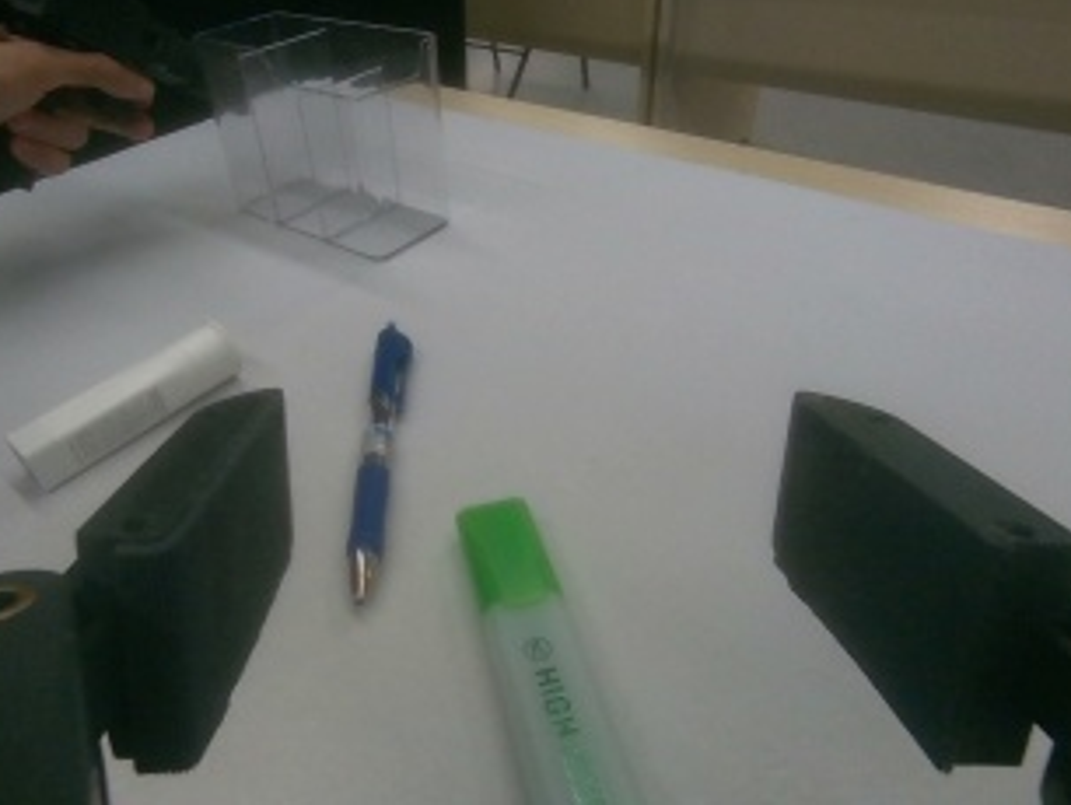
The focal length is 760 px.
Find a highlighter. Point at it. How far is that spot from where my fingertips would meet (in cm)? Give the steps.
Where the fingertips would meet: pixel (524, 444), depth ~ 11.2 cm
Highlighter: pixel (544, 740), depth ~ 18.0 cm
Ahead = object depth - fingertip depth = 18.0 - 11.2 = 6.8 cm
Right of the fingertips ~ 1.0 cm
Down from the fingertips ~ 7.6 cm
Total distance = sqrt(ahead**2 + right**2 + down**2) = sqrt(6.8**2 + 1.0**2 + 7.6**2) = 10.2 cm
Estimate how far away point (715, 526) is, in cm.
24.7
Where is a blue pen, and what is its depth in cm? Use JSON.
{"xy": [397, 348], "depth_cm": 32.0}
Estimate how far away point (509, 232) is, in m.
0.419
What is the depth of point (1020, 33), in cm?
130.9
